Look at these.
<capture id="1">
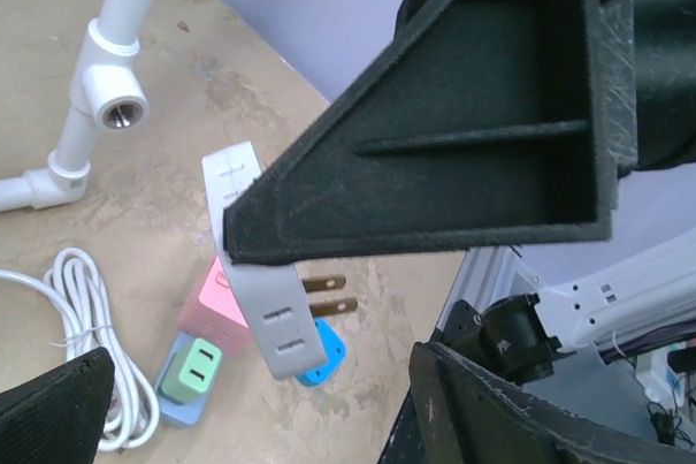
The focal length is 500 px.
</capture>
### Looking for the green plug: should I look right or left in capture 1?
Left.

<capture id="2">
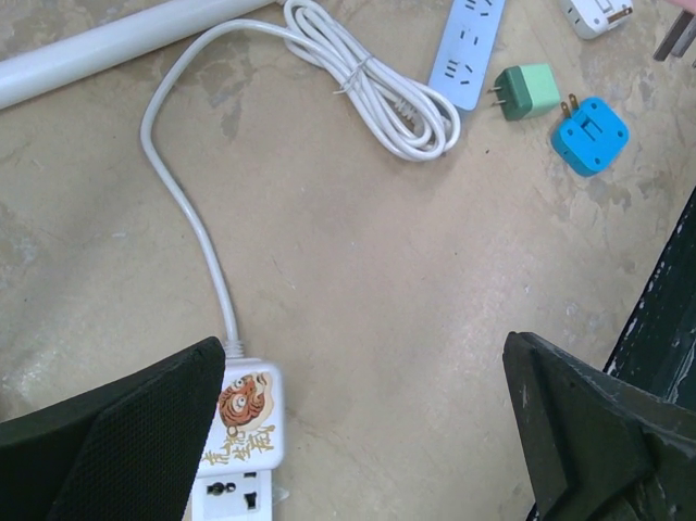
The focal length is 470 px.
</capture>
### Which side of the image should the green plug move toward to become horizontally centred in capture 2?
Left.

